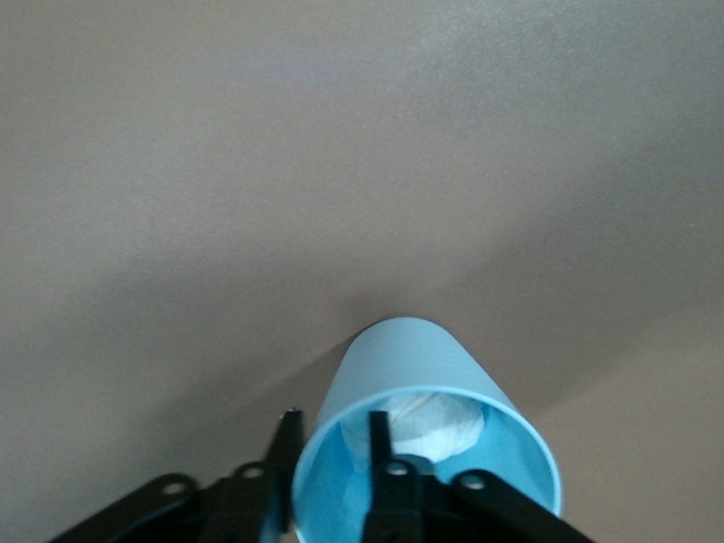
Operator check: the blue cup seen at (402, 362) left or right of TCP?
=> right
